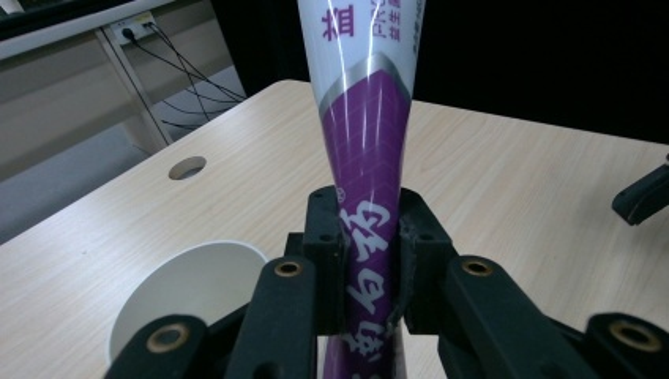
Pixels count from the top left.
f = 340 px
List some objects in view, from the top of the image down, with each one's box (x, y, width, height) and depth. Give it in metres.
white power strip: [109, 11, 46, 35]; 1.151 m
white cup: [107, 240, 160, 123]; 0.189 m

